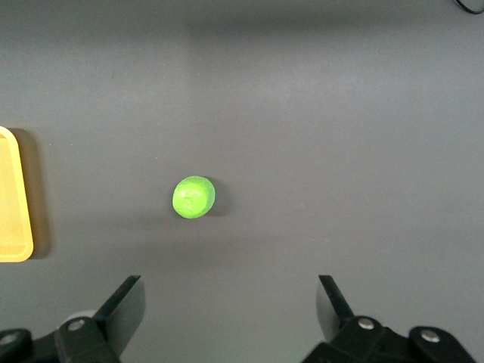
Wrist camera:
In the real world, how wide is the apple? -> 3.1 inches
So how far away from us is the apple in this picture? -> 19.6 inches
